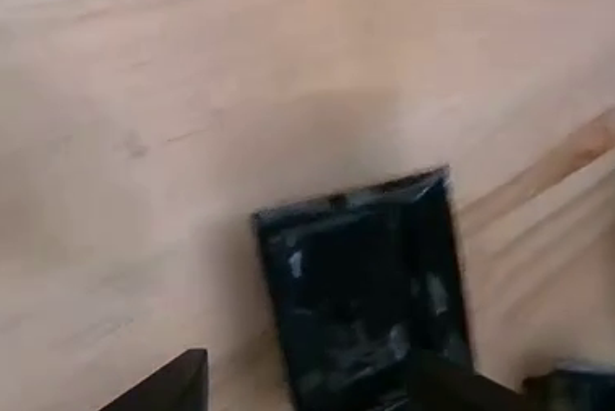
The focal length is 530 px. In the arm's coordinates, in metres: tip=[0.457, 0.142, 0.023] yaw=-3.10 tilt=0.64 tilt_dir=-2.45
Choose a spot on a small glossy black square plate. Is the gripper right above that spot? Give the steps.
Small glossy black square plate: at (361, 263)
Where the gripper would land: (278, 359)
Error right in the image ≈ 0.023 m
Error up in the image ≈ 0.023 m
Image right, in the arm's axes = (cos(yaw), sin(yaw)) = (cos(-3.10), sin(-3.10)) = (-0.999, -0.042)
Image up, in the arm's axes = (-sin(yaw), cos(yaw)) = (0.042, -0.999)
Move = error right × image right + error up × image up = 0.023 × (-0.999, -0.042) + 0.023 × (0.042, -0.999) = (-0.022, -0.024) m
Target = tip + move = (0.457, 0.142) + (-0.022, -0.024) = (0.435, 0.118) m
Distance to move = √((-0.022)² + (-0.024)²) = 0.033 m
Lined up (within 0.02 m)? 0.033 ≥ 0.02, so no
